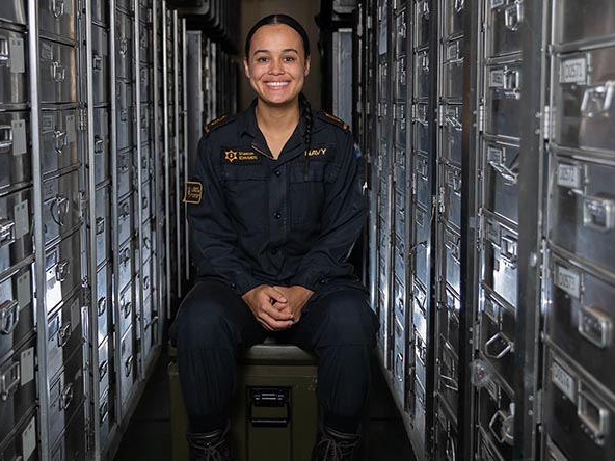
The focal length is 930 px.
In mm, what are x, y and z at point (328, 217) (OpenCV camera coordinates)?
(82, -50, 3588)

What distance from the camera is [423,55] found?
4139 millimetres

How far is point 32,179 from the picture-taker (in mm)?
2945

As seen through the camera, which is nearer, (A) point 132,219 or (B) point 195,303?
(B) point 195,303

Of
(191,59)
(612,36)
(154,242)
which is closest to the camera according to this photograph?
(612,36)

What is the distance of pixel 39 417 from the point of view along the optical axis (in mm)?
3056

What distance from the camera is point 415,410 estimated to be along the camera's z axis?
4.45m

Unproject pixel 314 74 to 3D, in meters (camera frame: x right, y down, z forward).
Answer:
(0.10, -2.44, 14.50)

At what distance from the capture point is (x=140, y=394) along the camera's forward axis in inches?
200

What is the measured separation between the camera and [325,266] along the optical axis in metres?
3.44

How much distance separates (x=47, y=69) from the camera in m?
3.19

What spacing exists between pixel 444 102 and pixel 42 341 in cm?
177

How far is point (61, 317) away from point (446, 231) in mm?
1512

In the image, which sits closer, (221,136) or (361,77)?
(221,136)

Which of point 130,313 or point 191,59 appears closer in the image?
point 130,313

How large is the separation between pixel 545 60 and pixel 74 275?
6.69ft

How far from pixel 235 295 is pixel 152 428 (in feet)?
4.80

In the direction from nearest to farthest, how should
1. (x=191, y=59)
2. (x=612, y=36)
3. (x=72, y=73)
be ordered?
(x=612, y=36)
(x=72, y=73)
(x=191, y=59)

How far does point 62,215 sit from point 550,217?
1.81 metres

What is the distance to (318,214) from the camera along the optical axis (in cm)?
360

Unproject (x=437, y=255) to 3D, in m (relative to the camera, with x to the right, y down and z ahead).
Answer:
(0.54, 0.10, 3.85)

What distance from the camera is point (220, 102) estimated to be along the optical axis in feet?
40.4

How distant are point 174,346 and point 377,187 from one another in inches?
110
